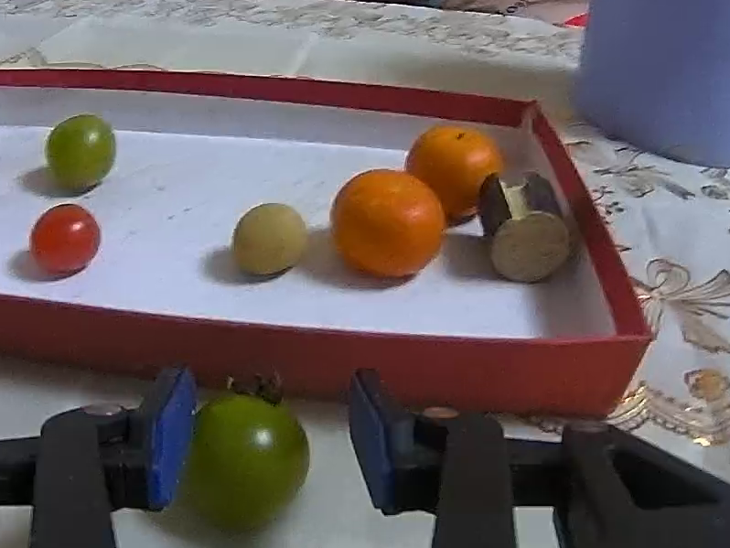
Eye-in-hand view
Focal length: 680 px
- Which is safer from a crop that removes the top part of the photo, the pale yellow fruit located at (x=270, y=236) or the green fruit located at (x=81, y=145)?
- The pale yellow fruit.
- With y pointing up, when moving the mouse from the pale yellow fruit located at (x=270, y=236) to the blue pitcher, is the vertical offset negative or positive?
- Positive.
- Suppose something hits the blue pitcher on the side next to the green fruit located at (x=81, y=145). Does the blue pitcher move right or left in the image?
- Right.
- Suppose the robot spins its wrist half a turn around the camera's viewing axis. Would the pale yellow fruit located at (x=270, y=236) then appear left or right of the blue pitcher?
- Right.
